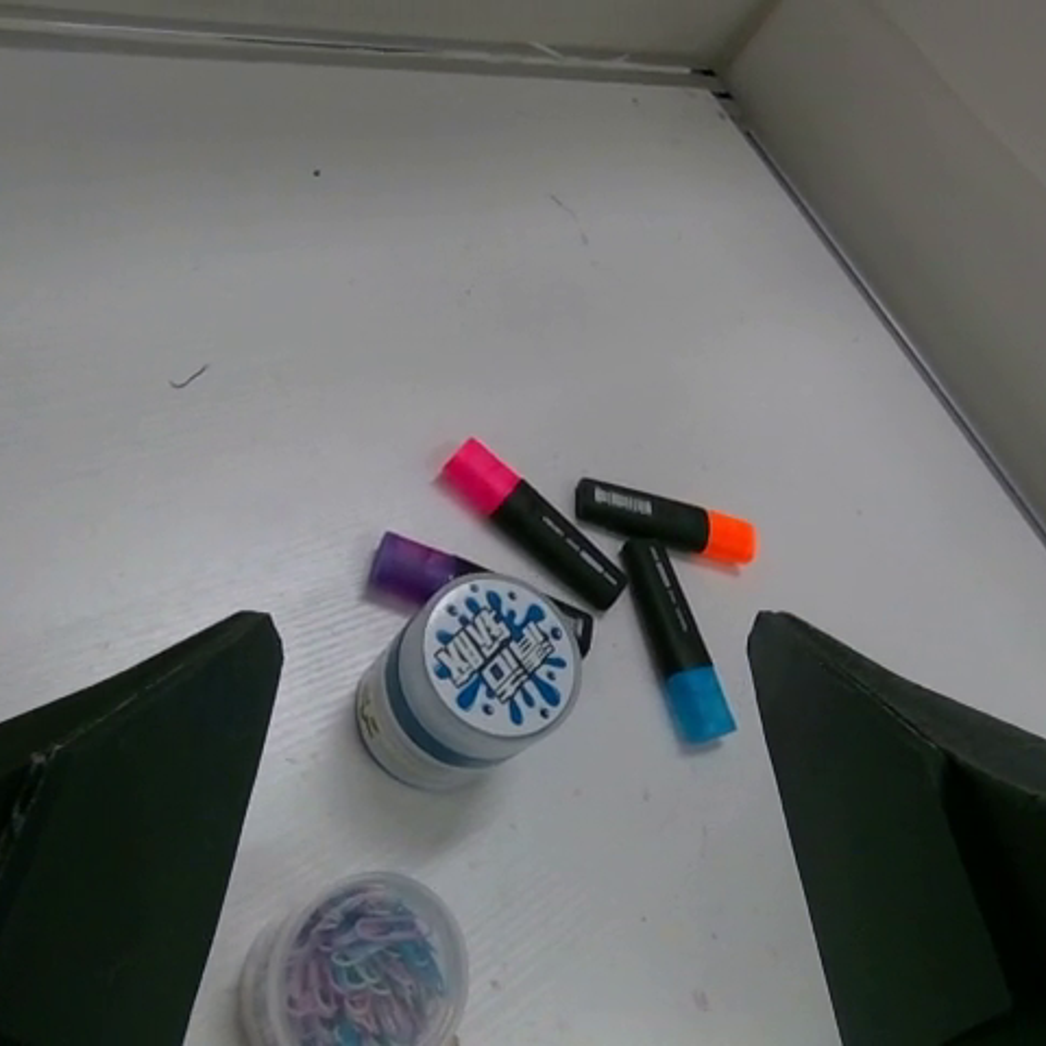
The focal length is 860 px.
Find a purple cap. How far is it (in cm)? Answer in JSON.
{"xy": [410, 572], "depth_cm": 36.2}
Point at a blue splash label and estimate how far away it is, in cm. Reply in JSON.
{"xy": [502, 654], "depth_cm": 30.0}
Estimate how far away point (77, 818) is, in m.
0.086
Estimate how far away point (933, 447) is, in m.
0.640
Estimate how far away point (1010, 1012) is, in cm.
7.2
